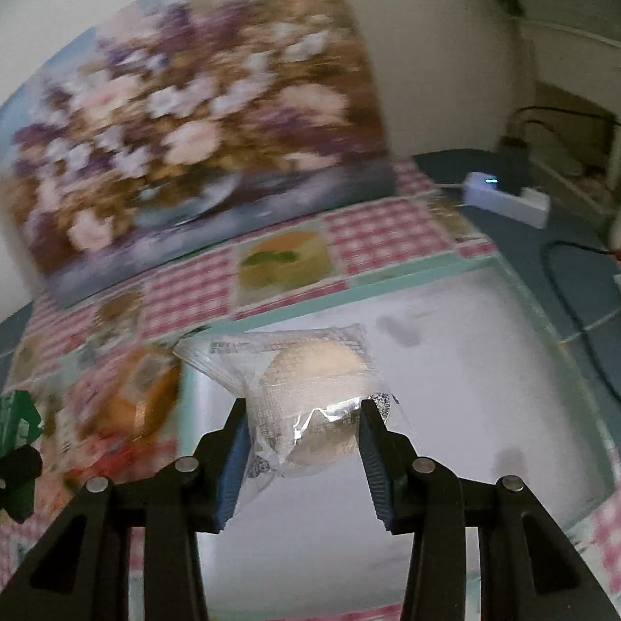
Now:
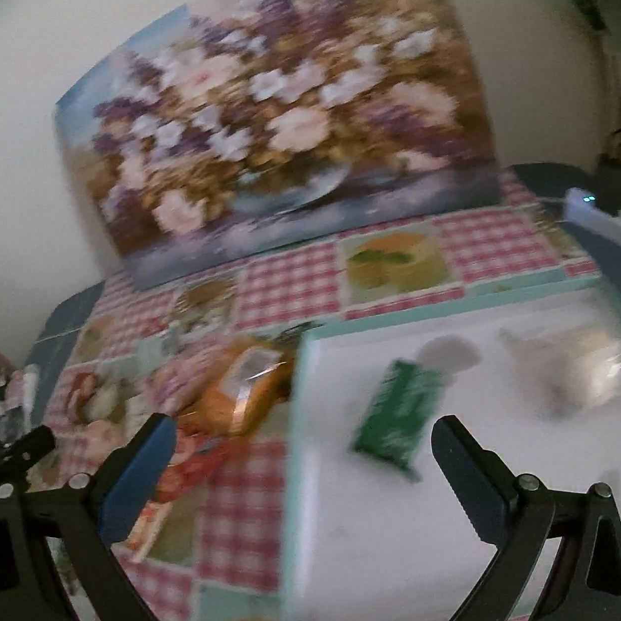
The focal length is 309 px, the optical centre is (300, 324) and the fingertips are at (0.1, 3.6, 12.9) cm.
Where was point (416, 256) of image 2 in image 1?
[303, 253]
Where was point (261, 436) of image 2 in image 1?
[162, 435]
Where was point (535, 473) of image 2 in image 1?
[429, 456]
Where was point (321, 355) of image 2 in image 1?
[208, 357]
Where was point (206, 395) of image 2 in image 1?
[112, 401]
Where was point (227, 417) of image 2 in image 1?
[130, 420]
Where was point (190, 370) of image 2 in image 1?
[101, 380]
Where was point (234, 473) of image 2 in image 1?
[144, 470]
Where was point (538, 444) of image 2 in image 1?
[429, 427]
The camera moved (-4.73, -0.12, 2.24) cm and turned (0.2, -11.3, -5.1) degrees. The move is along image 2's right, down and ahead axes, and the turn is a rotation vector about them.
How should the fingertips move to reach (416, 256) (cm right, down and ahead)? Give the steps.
Match in image 1: (303, 253)
Lens distortion: too large to triangulate
Depth by eye ≈ 31.3 cm
Right of the camera ≈ 12.5 cm
Down from the camera ≈ -7.5 cm
Offset = (right, down, depth) − fingertips = (12.5, -7.5, 31.3) − (0.1, 3.6, 12.9) = (12.4, -11.1, 18.4) cm
Is that point where the fingertips would close? no
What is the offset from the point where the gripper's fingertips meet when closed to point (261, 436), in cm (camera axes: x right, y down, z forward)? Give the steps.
Match in image 1: (162, 435)
Lens distortion: too large to triangulate
Depth by eye ≈ 24.2 cm
Right of the camera ≈ -3.3 cm
Down from the camera ≈ 9.2 cm
Offset = (right, down, depth) − fingertips = (-3.3, 9.2, 24.2) − (0.1, 3.6, 12.9) = (-3.4, 5.6, 11.3) cm
Is that point where the fingertips would close? no
